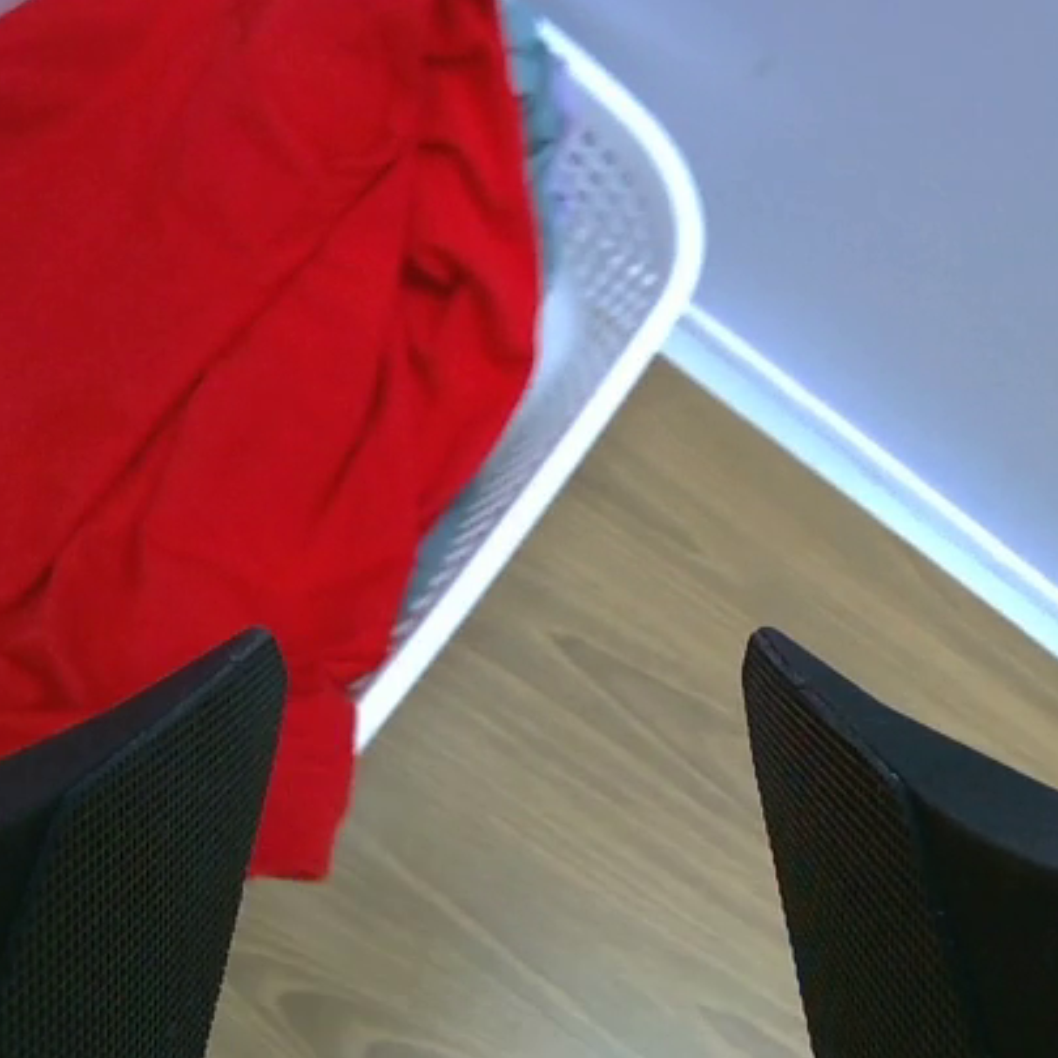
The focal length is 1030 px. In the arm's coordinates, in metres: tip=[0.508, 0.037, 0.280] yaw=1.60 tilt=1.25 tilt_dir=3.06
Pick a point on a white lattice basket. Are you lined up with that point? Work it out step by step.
White lattice basket: at (628, 215)
Spot straight below the gripper: (349, 781)
Offset right in the picture ≈ 0.099 m
Offset up in the picture ≈ 0.226 m
Picture right, in the arm's axes = (cos(yaw), sin(yaw)) = (cos(1.60), sin(1.60)) = (-0.029, 1.000)
Picture up, in the arm's axes = (-sin(yaw), cos(yaw)) = (-1.000, -0.029)
Move = offset right × picture right + offset up × picture up = 0.099 × (-0.029, 1.000) + 0.226 × (-1.000, -0.029) = (-0.229, 0.092) m
New position = tip + move = (0.508, 0.037) + (-0.229, 0.092) = (0.279, 0.129) m
Length of the move = √((-0.229)² + 0.092²) = 0.247 m
Lined up (within 0.02 m)? 0.247 ≥ 0.02, so no
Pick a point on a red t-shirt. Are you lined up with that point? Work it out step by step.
Red t-shirt: at (152, 359)
Spot straight below the gripper: (349, 781)
Offset right in the picture ≈ -0.069 m
Offset up in the picture ≈ 0.132 m
Picture right, in the arm's axes = (cos(yaw), sin(yaw)) = (cos(1.60), sin(1.60)) = (-0.029, 1.000)
Picture up, in the arm's axes = (-sin(yaw), cos(yaw)) = (-1.000, -0.029)
Move = offset right × picture right + offset up × picture up = -0.069 × (-0.029, 1.000) + 0.132 × (-1.000, -0.029) = (-0.130, -0.073) m
New position = tip + move = (0.508, 0.037) + (-0.130, -0.073) = (0.378, -0.036) m
Length of the move = √((-0.130)² + (-0.073)²) = 0.149 m
Lined up (within 0.02 m)? 0.149 ≥ 0.02, so no
